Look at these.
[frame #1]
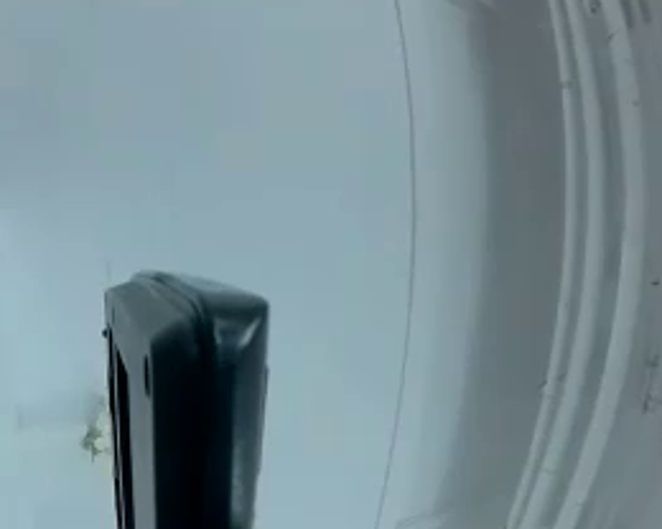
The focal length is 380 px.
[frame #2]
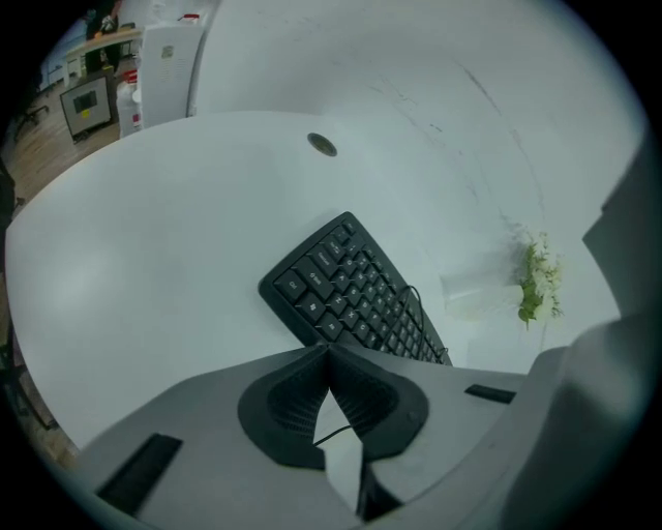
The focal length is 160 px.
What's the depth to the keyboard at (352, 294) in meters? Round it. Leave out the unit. 0.2
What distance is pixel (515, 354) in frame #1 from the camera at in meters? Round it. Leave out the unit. 2.1
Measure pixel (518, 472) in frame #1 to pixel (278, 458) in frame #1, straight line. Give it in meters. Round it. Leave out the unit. 1.5
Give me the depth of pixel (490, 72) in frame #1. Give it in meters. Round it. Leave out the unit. 1.9
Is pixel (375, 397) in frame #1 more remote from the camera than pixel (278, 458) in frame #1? yep
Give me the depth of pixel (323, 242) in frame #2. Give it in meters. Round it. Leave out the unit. 0.2
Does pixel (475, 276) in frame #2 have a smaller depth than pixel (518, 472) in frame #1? yep
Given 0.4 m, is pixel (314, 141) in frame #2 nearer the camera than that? yep
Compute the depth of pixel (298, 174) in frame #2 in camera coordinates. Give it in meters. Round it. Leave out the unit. 0.2
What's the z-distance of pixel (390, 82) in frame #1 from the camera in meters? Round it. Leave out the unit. 1.5
